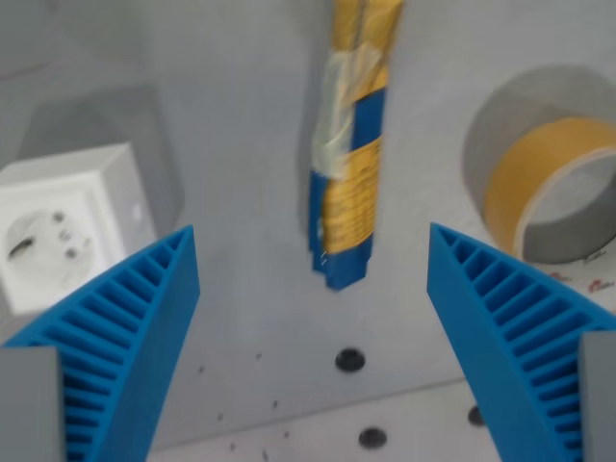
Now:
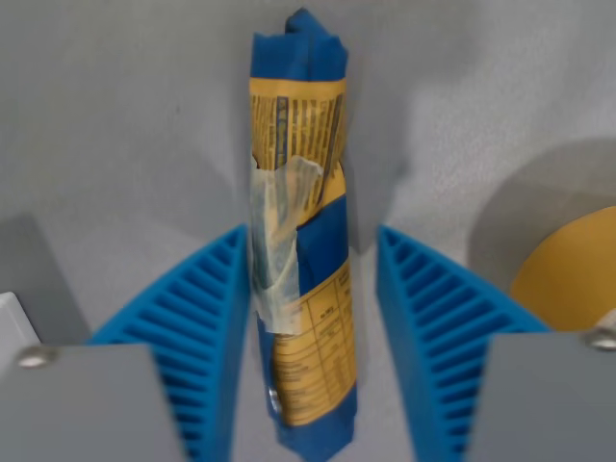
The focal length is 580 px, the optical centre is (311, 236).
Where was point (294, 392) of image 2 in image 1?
[333, 225]
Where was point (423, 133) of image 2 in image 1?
[446, 48]
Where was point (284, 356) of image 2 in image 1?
[331, 197]
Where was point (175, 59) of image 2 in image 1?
out of view
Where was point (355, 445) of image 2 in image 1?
[360, 292]
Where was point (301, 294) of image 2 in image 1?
[351, 150]
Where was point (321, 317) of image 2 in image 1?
[360, 172]
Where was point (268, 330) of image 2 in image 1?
[323, 175]
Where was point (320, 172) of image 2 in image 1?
[379, 59]
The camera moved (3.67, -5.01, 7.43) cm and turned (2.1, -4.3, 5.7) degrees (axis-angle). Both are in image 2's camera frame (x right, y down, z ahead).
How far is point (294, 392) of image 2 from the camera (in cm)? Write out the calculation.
Match in image 1: (333, 225)
Lens distortion: small
Corrected for the turn = (333, 225) rotated by (-2.1, 4.3, -5.7) degrees = (377, 242)
Shift in y = 242 − 392 = -150 px
Pixels from centre = 242 − 236 = 6 px
Depth = (focal length × move down − pixels from centre × move ahead) / shift = (580 × (-5.01) − 6 × 7.43) / (-150) = (-2905.8 − 44.58) / (-150) = -2950.38 / (-150) = 19.7 cm
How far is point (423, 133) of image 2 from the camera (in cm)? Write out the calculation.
Match in image 1: (446, 48)
Lens distortion: small
Corrected for the turn = (446, 48) rotated by (-2.1, 4.3, -5.7) degrees = (472, 53)
Shift in y = 53 − 133 = -80 px
Pixels from centre = 53 − 236 = -183 px
Depth = (focal length × move down − pixels from centre × move ahead) / shift = (580 × (-5.01) − (-183) × 7.43) / (-80) = (-2905.8 − (-1359.69)) / (-80) = -1546.11 / (-80) = 19.3 cm
